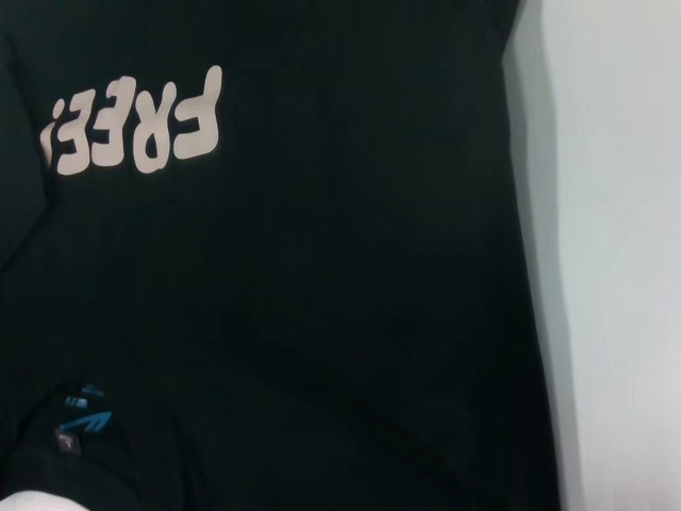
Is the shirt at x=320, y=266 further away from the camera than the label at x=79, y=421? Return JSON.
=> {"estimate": false}
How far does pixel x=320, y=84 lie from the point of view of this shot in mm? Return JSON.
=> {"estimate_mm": 290}
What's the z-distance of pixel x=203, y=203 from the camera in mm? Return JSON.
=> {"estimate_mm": 326}
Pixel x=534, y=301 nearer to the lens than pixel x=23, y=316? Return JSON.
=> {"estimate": true}
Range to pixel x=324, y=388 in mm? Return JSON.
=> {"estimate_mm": 263}
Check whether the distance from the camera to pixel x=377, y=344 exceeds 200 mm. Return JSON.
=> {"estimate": true}
